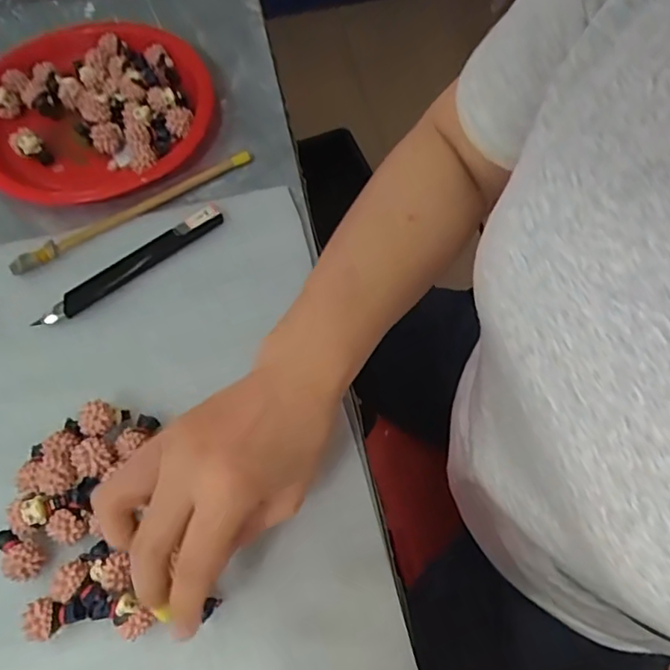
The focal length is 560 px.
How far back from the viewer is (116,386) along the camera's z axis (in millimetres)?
350

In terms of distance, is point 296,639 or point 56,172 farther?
point 56,172

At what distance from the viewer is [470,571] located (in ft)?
1.499

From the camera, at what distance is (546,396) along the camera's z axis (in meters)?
0.252

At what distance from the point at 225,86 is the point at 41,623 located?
0.404 m

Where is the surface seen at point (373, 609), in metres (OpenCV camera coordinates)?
(0.020, 0.144, 0.284)

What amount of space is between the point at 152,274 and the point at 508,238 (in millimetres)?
238

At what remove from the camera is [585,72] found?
0.236 metres

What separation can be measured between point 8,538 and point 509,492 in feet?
0.910

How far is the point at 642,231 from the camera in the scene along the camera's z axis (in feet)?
0.672

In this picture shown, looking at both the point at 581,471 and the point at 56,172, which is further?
the point at 56,172

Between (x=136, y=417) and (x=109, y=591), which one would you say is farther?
(x=136, y=417)

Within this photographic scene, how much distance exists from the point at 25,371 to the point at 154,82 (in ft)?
0.780

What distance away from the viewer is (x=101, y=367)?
354 millimetres

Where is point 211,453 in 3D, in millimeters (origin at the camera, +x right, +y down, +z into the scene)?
(-53, 51, 241)

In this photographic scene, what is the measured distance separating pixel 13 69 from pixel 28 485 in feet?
1.112

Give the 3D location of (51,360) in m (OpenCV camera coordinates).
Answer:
(-0.178, 0.017, 0.360)

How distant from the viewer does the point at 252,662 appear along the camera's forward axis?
10.91 inches

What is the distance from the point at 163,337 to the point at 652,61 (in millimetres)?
295

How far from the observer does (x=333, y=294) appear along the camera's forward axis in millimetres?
299

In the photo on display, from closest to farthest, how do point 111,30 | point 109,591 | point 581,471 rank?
point 581,471, point 109,591, point 111,30

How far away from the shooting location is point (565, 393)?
0.243 meters

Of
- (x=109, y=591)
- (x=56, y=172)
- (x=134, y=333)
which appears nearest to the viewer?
(x=109, y=591)
